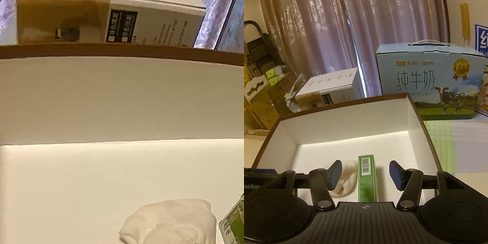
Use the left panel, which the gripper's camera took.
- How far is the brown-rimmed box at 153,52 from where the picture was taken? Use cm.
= 26.5
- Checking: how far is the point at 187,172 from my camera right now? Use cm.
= 32.3
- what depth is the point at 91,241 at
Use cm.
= 25.9
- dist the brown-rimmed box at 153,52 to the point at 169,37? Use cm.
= 6.8
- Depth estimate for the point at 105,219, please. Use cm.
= 27.5
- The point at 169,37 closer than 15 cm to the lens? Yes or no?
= no
